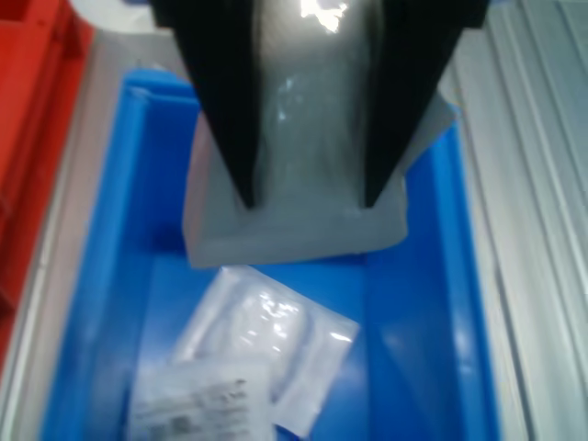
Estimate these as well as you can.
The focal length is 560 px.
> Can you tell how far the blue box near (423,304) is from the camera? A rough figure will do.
Around 25 cm.
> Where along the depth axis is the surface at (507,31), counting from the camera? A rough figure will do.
The depth is 49 cm.
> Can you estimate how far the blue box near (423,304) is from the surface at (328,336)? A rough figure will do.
The distance is about 8 cm.
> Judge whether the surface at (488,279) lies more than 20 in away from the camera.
No
